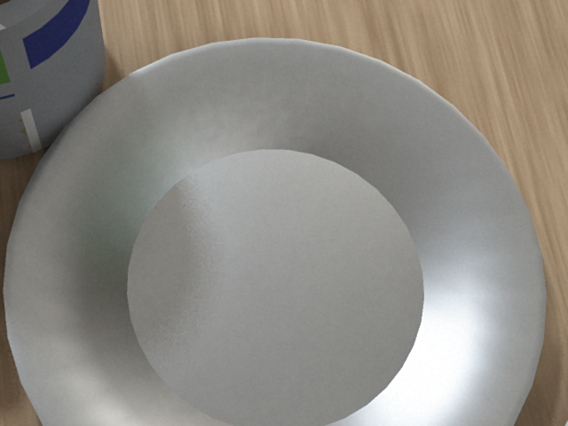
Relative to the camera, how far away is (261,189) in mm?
387

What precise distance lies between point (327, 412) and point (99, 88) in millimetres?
146

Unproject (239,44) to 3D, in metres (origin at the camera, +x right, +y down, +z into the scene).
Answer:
(-0.017, -0.063, 0.394)

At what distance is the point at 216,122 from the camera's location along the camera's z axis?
15.37 inches

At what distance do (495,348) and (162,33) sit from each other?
0.575 feet

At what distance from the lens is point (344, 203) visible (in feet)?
1.272

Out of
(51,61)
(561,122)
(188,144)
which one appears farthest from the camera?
(561,122)

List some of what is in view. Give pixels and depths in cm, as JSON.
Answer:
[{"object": "plate", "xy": [273, 252], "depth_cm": 37.8}]

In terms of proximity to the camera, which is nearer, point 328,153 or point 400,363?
point 400,363

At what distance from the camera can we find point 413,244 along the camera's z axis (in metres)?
0.384

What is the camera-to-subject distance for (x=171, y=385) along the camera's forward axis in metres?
0.357

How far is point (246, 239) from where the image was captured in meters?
0.379

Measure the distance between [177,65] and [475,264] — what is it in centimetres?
13.0

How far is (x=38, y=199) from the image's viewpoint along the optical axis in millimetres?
365

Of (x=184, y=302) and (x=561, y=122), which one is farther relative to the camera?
(x=561, y=122)

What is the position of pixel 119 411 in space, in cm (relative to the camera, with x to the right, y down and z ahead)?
(-5.4, 6.5, 34.5)

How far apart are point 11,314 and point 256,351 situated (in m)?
0.083

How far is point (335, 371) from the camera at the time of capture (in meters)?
0.363
